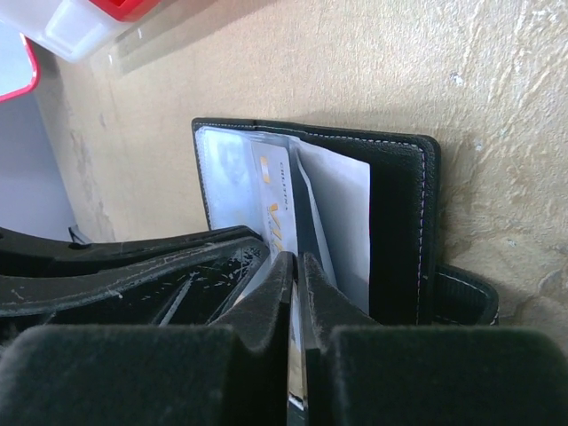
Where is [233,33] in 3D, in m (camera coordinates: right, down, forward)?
(-0.023, -0.083, 0.180)

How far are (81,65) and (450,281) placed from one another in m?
0.397

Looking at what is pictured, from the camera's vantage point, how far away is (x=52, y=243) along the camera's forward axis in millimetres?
175

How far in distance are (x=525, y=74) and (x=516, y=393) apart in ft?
0.296

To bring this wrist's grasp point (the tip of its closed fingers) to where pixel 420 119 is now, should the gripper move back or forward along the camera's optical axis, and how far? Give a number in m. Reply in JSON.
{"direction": "back", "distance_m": 0.030}

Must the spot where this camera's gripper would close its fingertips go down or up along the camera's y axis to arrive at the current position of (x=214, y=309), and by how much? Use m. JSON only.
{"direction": "down", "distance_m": 0.026}

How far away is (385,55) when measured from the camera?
12.2 centimetres

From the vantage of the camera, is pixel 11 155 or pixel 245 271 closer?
pixel 245 271

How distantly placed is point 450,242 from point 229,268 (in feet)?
0.307

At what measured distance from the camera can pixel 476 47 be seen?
3.93 inches

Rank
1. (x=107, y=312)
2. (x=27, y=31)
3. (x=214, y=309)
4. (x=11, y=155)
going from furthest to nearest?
(x=11, y=155), (x=27, y=31), (x=214, y=309), (x=107, y=312)

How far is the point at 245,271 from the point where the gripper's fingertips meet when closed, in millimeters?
36

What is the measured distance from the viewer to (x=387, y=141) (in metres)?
0.115

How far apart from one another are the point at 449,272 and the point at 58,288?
13.9 cm

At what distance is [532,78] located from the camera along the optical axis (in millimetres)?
92

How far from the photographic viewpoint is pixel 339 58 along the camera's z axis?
0.136 m

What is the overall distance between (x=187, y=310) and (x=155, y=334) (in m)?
0.141

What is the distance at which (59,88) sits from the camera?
48.0cm

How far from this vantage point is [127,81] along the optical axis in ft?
0.982

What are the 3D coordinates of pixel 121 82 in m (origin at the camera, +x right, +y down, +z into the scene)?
(-0.129, -0.104, 0.311)

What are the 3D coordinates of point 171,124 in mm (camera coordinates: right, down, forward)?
(-75, -59, 262)

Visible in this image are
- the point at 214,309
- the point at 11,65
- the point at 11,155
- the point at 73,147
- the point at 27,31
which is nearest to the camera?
the point at 214,309

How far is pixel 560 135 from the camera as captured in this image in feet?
0.297

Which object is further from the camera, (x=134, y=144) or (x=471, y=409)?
(x=134, y=144)

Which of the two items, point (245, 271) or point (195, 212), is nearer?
point (245, 271)

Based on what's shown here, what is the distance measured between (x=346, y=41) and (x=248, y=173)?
0.071 m

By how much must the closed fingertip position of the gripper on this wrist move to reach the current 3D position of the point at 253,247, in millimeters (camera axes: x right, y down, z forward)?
(-18, -2, 26)
